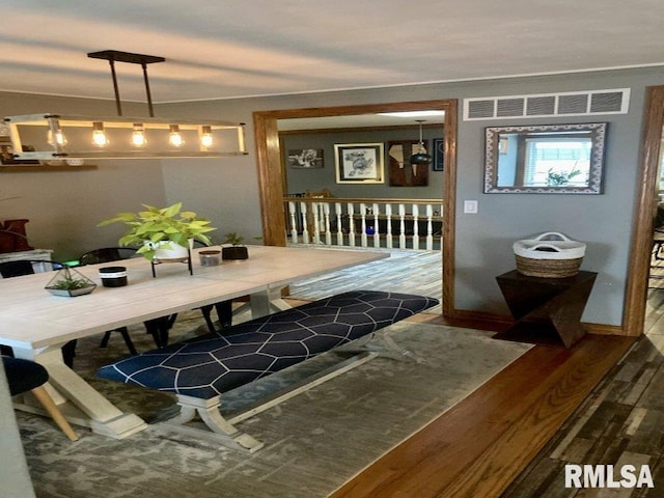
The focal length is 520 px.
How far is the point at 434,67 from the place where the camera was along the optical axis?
11.5 ft

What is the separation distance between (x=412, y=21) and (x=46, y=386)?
2.63 meters

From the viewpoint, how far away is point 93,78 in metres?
3.55

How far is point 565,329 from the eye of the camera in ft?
12.3

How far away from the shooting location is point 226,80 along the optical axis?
3801mm

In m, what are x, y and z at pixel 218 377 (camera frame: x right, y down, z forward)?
(-0.50, 0.57, 2.32)

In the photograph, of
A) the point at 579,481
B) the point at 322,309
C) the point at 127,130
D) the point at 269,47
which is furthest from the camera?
the point at 127,130

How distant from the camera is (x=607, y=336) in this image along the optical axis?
3.97m

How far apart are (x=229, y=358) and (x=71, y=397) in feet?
3.32

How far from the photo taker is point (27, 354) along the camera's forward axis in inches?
104

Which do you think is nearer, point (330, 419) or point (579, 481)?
point (579, 481)

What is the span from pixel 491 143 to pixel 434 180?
21.0ft

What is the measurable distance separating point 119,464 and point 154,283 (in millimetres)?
994

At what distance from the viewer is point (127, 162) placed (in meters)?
5.17

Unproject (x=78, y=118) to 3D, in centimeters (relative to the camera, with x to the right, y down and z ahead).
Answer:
(-124, -63, 255)

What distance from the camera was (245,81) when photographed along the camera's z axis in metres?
3.88

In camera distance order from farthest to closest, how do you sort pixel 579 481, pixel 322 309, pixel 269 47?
1. pixel 322 309
2. pixel 269 47
3. pixel 579 481

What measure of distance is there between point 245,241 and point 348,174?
5.98 m

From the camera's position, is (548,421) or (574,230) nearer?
(548,421)

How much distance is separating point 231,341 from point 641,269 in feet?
9.93

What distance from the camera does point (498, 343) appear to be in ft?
12.7

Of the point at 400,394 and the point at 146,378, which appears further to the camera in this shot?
the point at 400,394

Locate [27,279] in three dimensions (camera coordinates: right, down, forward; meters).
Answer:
(-1.89, 0.19, 3.25)
